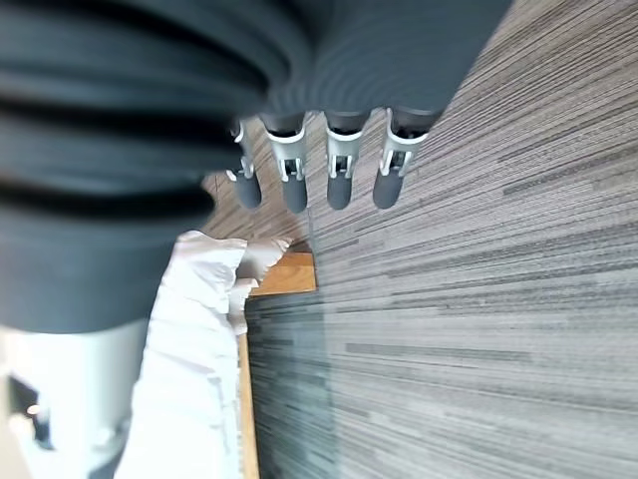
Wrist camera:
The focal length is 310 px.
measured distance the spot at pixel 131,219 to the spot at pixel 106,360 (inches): 2.8
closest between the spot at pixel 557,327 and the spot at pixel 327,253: spot at pixel 557,327
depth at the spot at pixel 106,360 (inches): 4.4
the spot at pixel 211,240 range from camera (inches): 33.2
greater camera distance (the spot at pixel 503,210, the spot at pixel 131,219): spot at pixel 503,210
